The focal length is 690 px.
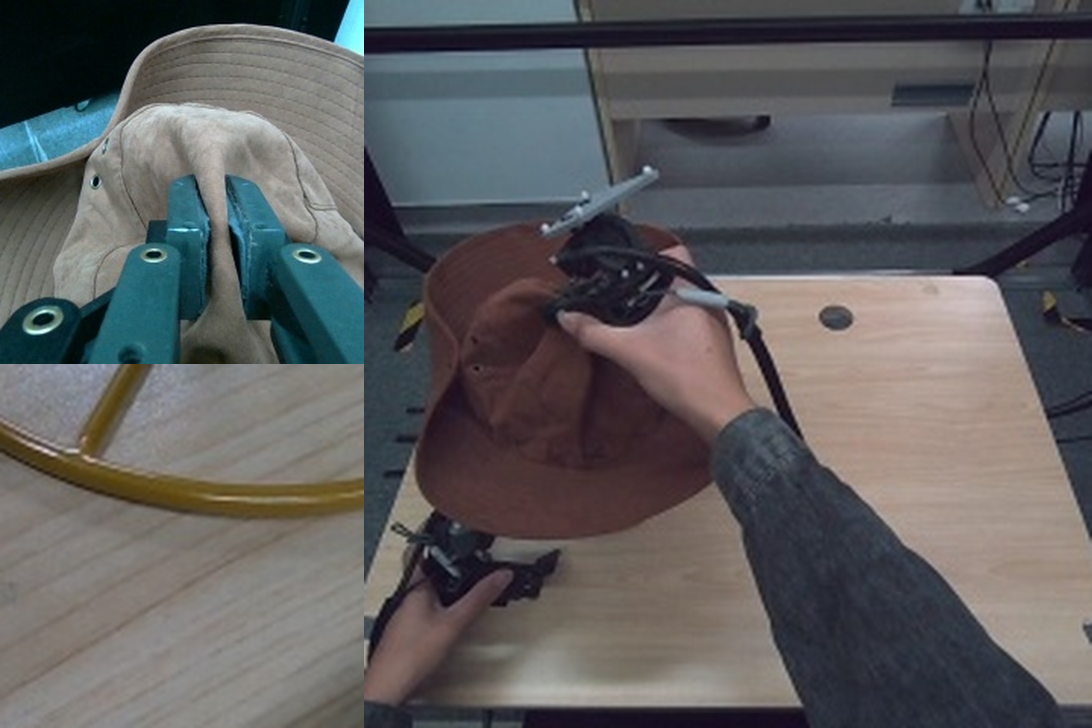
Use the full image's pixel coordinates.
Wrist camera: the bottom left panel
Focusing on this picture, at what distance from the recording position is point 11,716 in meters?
0.102

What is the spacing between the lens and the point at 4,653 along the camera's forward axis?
10.7 centimetres

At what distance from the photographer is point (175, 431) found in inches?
5.37

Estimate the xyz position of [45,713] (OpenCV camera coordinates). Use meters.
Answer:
(-0.021, 0.026, 0.103)

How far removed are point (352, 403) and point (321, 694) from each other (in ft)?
0.204

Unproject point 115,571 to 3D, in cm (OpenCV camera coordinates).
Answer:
(-1.2, 0.4, 11.8)

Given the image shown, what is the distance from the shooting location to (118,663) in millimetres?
110

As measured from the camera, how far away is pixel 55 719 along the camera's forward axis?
0.103 metres

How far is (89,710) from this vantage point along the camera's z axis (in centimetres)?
10.5

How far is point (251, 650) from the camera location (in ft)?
0.379

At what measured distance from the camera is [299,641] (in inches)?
4.65

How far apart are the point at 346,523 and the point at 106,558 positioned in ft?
0.143

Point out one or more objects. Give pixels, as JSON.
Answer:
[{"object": "gold wire ring", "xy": [248, 495]}]

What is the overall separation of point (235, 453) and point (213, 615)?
34 millimetres
